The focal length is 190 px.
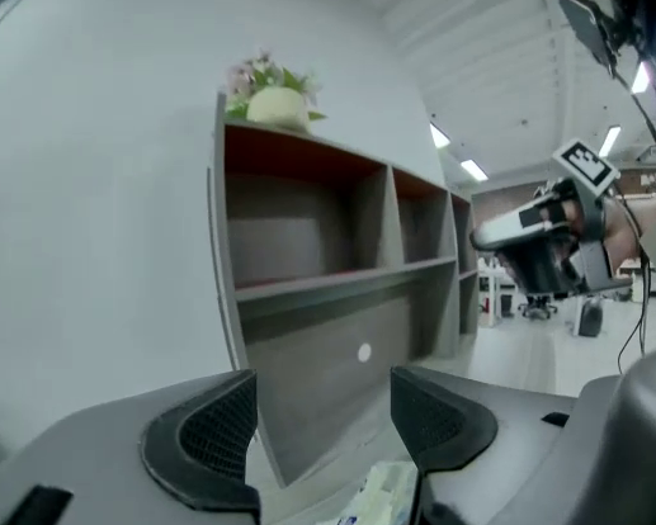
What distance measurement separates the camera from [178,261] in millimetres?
265

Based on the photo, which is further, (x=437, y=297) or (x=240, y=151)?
(x=437, y=297)

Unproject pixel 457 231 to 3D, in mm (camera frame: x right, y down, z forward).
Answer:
(559, -141, 746)

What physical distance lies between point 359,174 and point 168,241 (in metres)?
0.390

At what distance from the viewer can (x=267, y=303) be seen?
34.1 cm

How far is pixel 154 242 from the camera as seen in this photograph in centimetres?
24.4

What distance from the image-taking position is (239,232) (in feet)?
1.065

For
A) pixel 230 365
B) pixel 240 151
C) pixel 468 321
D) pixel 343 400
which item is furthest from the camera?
pixel 468 321

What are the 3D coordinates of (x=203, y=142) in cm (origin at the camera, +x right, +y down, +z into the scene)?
(-22.8, -22.9, 29.0)

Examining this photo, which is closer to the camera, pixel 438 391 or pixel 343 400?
pixel 438 391

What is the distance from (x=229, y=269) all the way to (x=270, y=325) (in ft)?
0.622

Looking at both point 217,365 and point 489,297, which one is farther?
point 489,297

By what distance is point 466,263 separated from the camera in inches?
28.70

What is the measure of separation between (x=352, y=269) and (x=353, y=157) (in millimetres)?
252

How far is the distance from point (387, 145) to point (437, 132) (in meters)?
2.268

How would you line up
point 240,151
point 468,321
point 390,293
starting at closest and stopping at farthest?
point 240,151, point 390,293, point 468,321

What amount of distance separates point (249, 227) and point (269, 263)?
0.076 meters

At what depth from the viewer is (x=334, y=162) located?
34.3 cm

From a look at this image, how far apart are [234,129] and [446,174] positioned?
211.65 inches

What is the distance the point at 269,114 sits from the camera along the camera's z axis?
0.227 meters

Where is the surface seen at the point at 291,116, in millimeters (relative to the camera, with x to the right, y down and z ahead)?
(-50, -209, 236)

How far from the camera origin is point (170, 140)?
0.838 feet

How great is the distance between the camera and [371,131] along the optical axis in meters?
0.555
